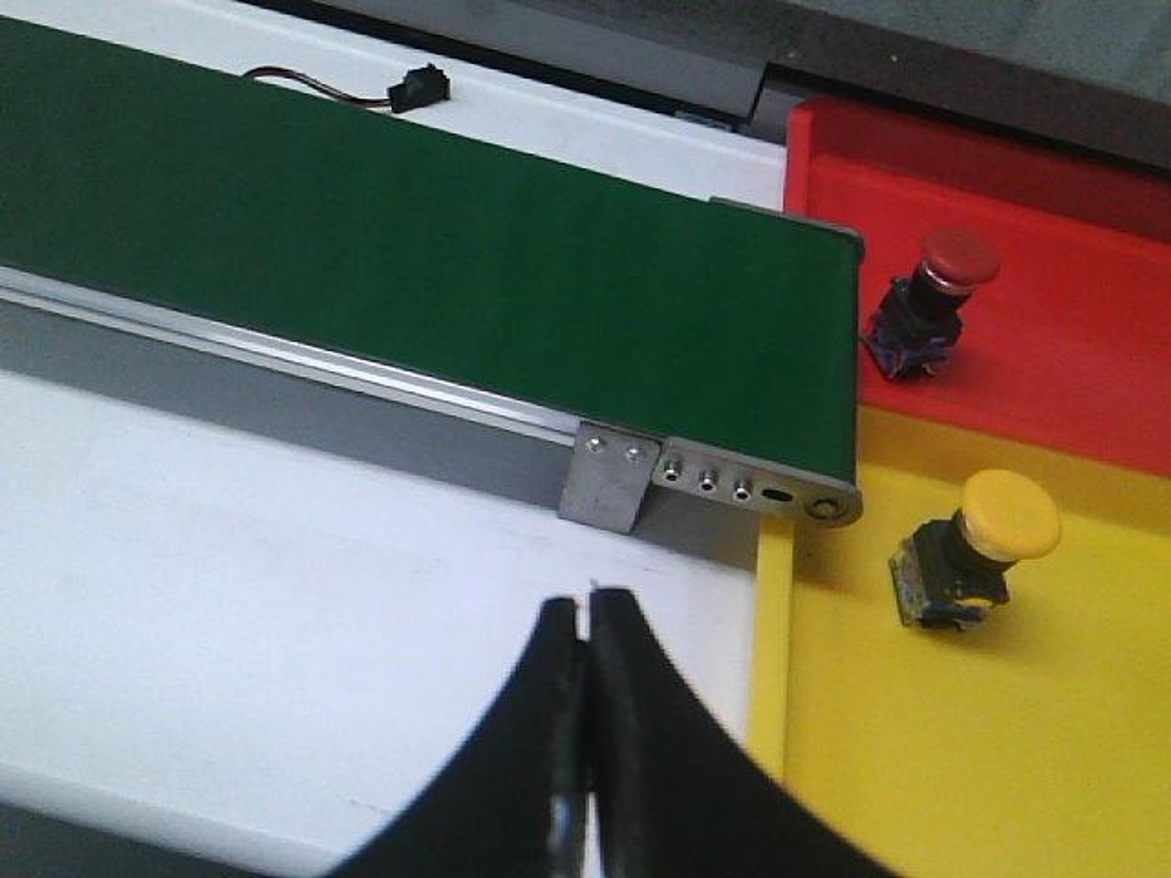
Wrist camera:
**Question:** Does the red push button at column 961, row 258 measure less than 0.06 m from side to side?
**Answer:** Yes

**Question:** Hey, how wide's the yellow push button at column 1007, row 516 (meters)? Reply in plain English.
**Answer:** Probably around 0.035 m.

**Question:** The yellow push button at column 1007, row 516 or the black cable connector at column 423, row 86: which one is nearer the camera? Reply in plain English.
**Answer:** Going with the yellow push button.

